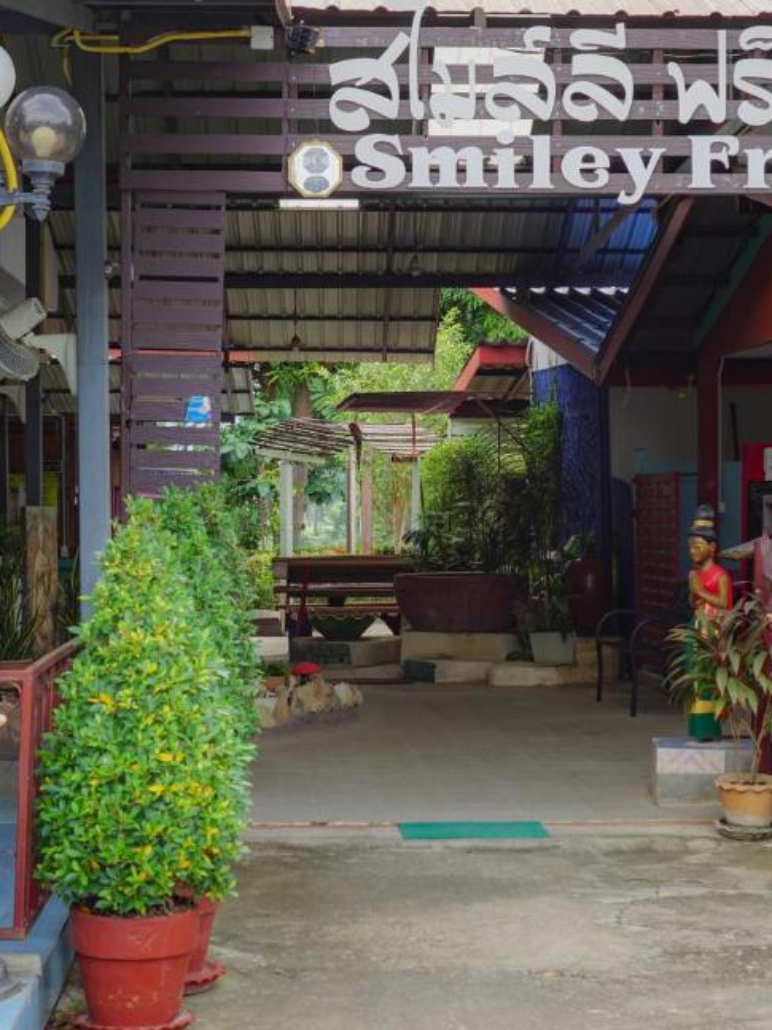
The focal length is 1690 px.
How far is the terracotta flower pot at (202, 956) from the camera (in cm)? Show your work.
Opposite edges: (215, 901), (200, 992)
Actual size ≈ 31.6 cm
Size in the image = √((215 - 200)² + (992 - 901)²) = 92 px
Distance = focal length × actual size / size in the image = 1690 × 31.6 / 92 = 580.5 cm
